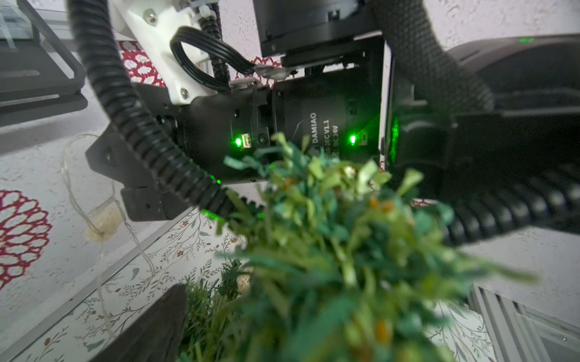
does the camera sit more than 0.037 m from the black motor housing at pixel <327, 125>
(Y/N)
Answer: Y.
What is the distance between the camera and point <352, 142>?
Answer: 8.7 cm.
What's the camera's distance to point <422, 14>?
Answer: 5.9 cm.
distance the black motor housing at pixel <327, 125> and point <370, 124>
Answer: 1.7 cm.
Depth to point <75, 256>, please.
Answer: 37.7 cm.
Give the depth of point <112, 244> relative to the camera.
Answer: 42.8 cm.
